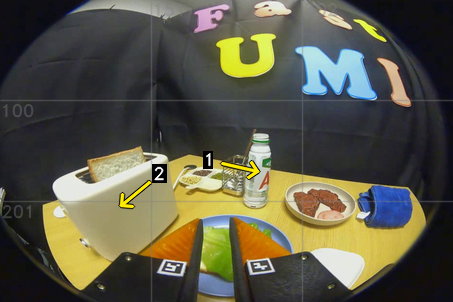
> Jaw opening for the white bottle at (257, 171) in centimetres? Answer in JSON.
{"estimate_cm": 5.5}
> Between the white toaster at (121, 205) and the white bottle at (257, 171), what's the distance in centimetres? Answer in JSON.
{"estimate_cm": 27.4}
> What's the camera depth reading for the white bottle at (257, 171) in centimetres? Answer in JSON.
{"estimate_cm": 33.2}
